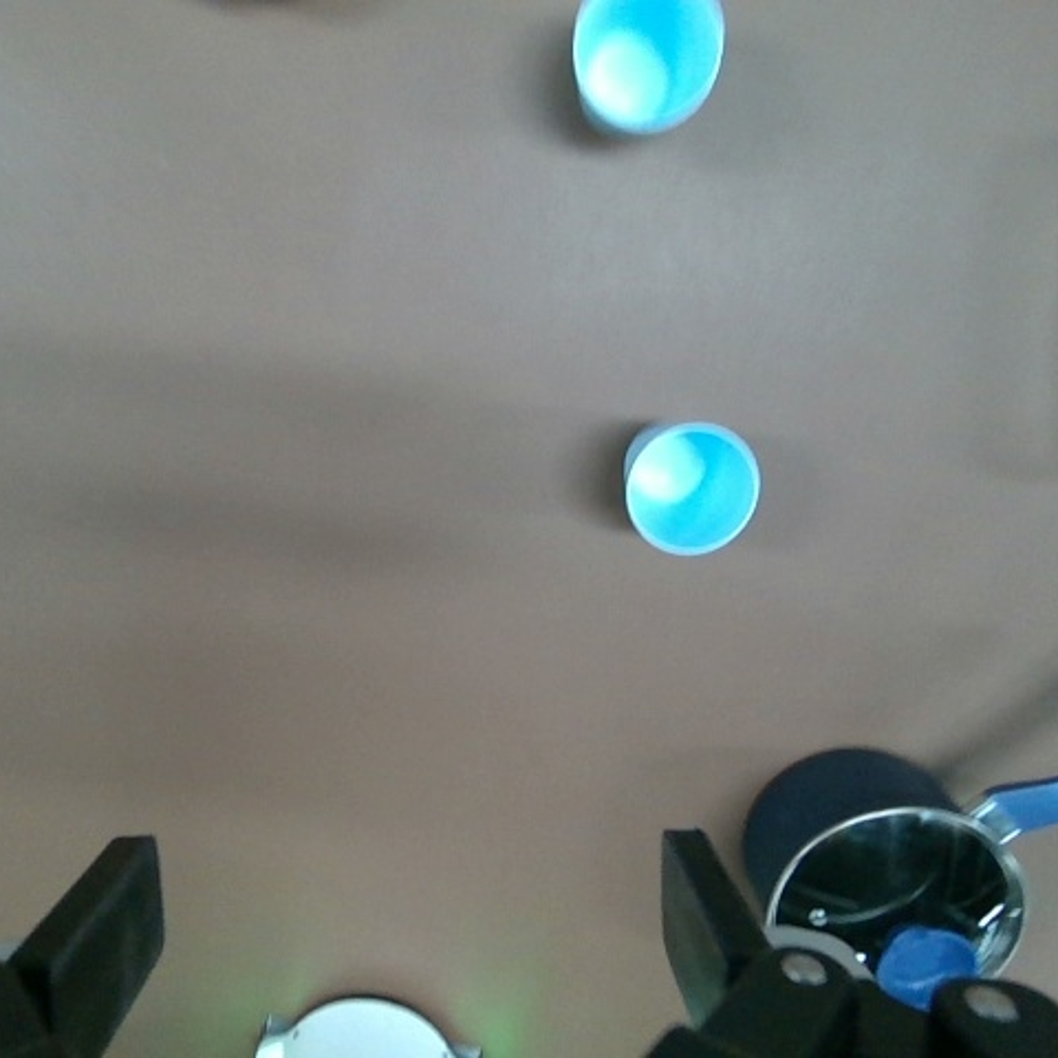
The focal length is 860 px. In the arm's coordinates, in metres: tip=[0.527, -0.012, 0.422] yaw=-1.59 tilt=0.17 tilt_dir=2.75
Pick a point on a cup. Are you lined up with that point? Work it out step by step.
Cup: pixel (693, 472)
Going straight down, the gripper lands at: (486, 451)
Error right in the image ~ 0.134 m
Error up in the image ~ -0.011 m
Image right, in the arm's axes = (cos(yaw), sin(yaw)) = (cos(-1.59), sin(-1.59)) = (-0.019, -1.000)
Image up, in the arm's axes = (-sin(yaw), cos(yaw)) = (1.000, -0.019)
Move = error right * image right + error up * image up = 0.134 * (-0.019, -1.000) + (-0.011) * (1.000, -0.019) = (-0.014, -0.134) m
Target = tip + move = (0.527, -0.012) + (-0.014, -0.134) = (0.513, -0.146) m
Distance to move = sqrt((-0.014)**2 + (-0.134)**2) = 0.135 m
Lined up (within 0.02 m)? 0.135 >= 0.02, so no
